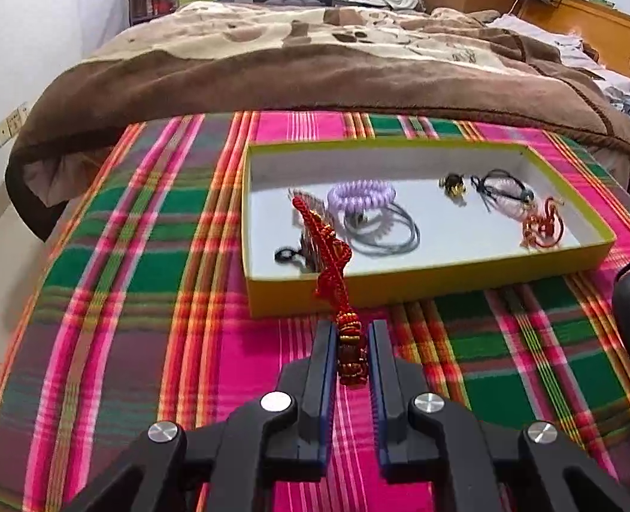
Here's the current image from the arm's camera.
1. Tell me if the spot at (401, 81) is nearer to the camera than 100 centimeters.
Yes
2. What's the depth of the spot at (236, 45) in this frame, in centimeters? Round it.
79
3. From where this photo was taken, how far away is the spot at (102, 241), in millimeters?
245
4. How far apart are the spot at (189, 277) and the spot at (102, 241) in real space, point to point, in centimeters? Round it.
8
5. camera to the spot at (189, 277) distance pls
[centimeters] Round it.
23
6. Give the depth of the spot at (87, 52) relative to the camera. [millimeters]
1561
